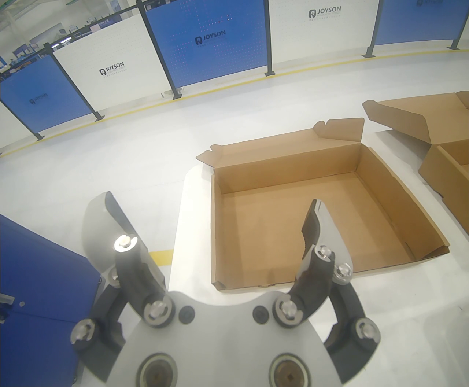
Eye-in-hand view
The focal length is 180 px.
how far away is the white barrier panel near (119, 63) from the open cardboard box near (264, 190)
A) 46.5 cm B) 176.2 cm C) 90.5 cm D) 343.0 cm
D) 343.0 cm
